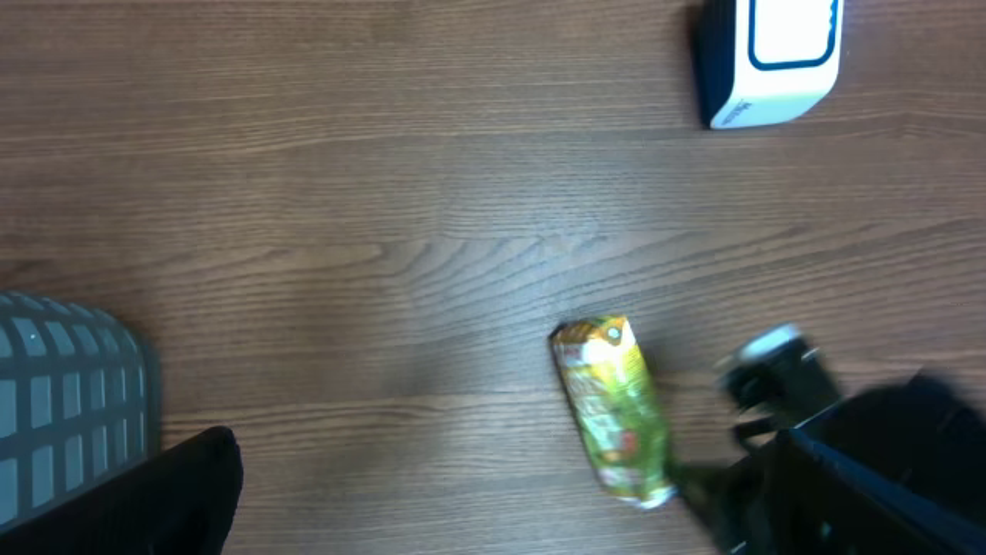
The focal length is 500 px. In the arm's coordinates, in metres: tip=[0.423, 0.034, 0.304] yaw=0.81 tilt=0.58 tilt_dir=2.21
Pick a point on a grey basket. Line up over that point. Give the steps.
Grey basket: at (80, 406)
Where the gripper would land: (450, 364)
Error right in the picture ≈ -0.211 m
Error up in the picture ≈ -0.020 m
Picture right, in the arm's axes = (cos(yaw), sin(yaw)) = (cos(0.81), sin(0.81)) = (0.689, 0.724)
Picture up, in the arm's axes = (-sin(yaw), cos(yaw)) = (-0.724, 0.689)
Move = error right · picture right + error up · picture up = -0.211 · (0.689, 0.724) + (-0.020) · (-0.724, 0.689) = (-0.131, -0.167) m
New position = tip + move = (0.423, 0.034) + (-0.131, -0.167) = (0.292, -0.133) m
Length of the move = √((-0.131)² + (-0.167)²) = 0.212 m
Already lined up (within 0.02 m)? 0.212 ≥ 0.02, so no
